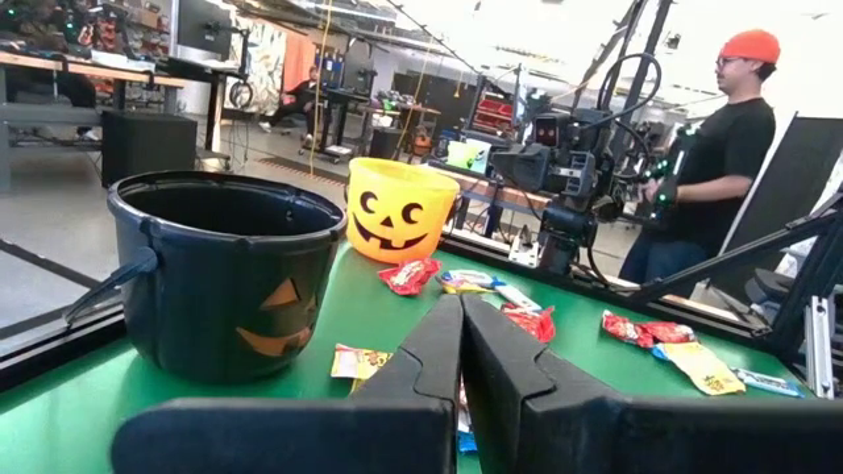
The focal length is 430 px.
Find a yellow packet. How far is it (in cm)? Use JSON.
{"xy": [694, 360], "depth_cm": 56.1}
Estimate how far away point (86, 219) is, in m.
2.58
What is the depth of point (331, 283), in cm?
55.0
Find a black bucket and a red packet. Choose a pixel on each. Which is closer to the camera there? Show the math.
Black bucket: at (229, 237), depth: about 26.7 cm
Red packet: at (408, 277), depth: about 57.7 cm
Comparison: 26.7 < 57.7
Closer to the camera: black bucket
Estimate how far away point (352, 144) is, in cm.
487.6
